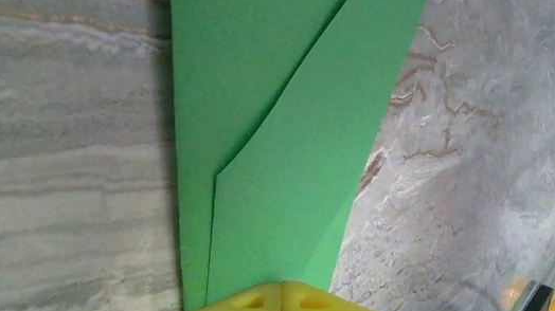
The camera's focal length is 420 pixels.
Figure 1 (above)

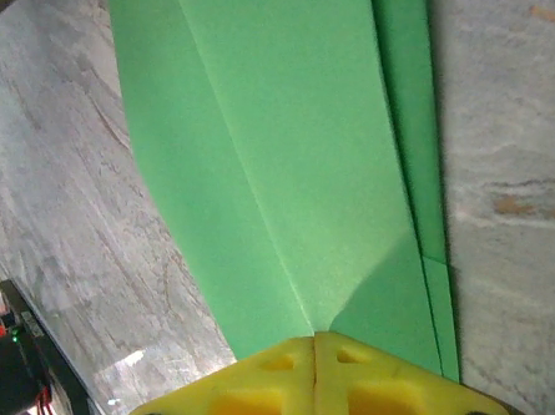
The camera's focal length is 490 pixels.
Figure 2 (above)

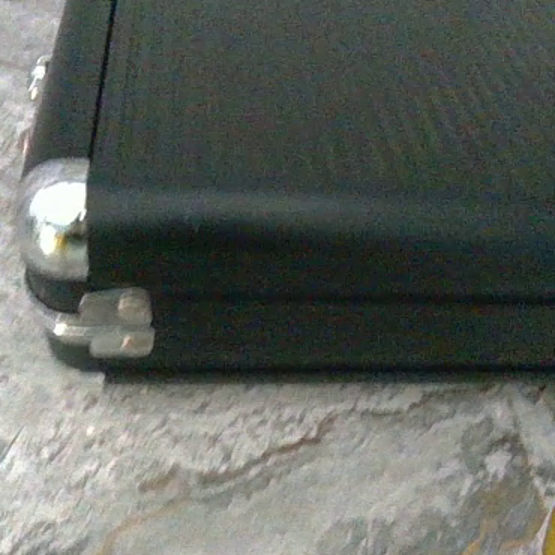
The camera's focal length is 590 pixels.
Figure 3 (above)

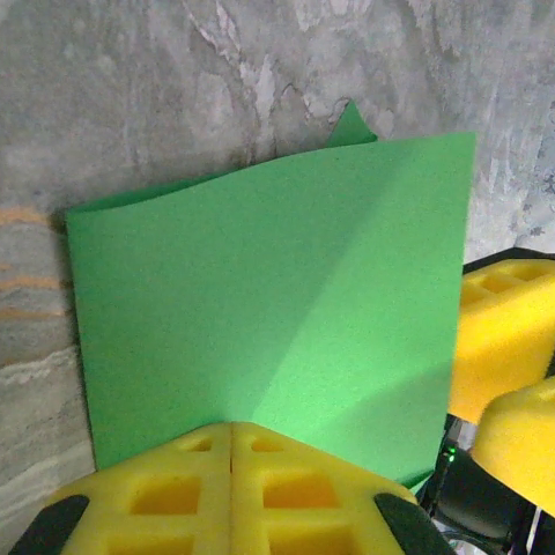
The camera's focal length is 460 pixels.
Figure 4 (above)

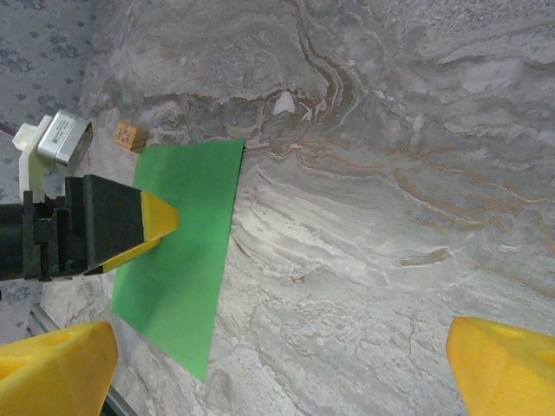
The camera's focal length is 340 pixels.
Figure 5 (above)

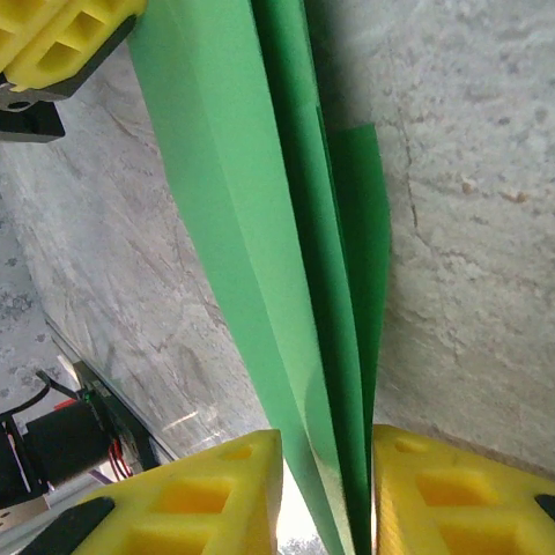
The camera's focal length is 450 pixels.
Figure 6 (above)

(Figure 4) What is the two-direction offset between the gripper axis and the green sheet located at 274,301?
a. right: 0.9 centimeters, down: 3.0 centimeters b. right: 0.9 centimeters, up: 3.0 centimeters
b.

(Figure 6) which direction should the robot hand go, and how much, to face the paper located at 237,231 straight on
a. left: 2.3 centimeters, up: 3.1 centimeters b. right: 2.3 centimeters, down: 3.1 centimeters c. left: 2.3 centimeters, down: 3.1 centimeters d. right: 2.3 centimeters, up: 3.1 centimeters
a.

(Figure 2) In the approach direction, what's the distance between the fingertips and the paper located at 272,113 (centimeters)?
0.8 centimeters.

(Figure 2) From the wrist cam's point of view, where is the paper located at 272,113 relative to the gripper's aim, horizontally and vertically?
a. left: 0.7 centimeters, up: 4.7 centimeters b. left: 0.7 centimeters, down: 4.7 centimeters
a.

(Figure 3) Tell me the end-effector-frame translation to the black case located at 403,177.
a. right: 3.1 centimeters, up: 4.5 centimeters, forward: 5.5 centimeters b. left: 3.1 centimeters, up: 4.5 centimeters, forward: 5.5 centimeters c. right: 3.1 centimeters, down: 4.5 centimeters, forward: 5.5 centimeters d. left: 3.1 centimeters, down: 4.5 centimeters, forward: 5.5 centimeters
a.

